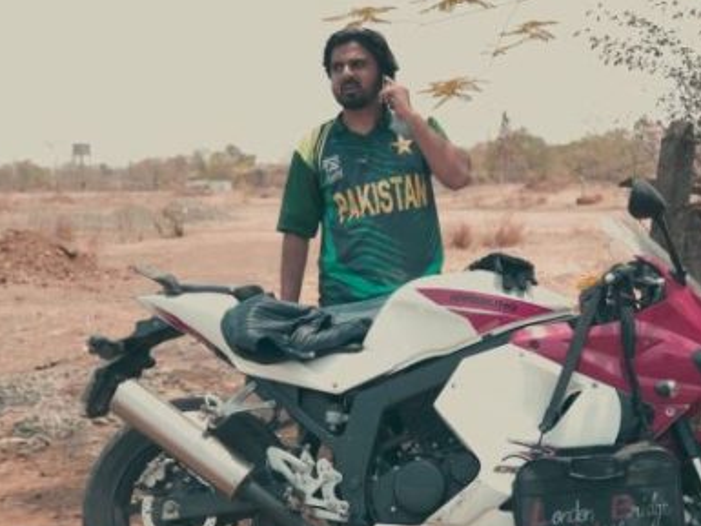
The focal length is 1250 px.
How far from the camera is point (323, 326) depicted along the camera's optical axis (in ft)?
13.5

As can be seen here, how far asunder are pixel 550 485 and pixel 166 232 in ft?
84.6

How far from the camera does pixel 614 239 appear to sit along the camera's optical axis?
3.87m

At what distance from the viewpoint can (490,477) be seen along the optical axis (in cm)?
373

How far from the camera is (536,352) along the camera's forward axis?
3.78 m

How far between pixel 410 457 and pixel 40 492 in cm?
275

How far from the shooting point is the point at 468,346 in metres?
3.86

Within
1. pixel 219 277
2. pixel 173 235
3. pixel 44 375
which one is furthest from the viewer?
pixel 173 235

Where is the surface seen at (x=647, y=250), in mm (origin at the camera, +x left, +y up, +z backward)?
(-911, 39, -3804)

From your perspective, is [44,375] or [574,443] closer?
[574,443]

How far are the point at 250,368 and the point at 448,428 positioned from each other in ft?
2.32

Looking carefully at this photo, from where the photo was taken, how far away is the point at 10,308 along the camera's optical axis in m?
12.8

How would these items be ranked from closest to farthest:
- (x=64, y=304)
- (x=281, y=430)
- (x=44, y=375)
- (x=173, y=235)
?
1. (x=281, y=430)
2. (x=44, y=375)
3. (x=64, y=304)
4. (x=173, y=235)

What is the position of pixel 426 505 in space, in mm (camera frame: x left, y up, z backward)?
(-232, -734, -3787)

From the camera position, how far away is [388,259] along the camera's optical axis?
4.60 meters

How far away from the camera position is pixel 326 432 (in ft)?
13.2

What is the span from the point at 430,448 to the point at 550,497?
1.47ft

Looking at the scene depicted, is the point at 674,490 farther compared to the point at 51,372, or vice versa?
the point at 51,372

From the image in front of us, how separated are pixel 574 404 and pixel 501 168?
163ft

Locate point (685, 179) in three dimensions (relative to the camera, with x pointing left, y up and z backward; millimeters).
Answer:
(-1544, 387, -5704)

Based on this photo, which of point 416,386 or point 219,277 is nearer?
point 416,386

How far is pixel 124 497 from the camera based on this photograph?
4435 millimetres

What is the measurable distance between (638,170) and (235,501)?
10.7ft
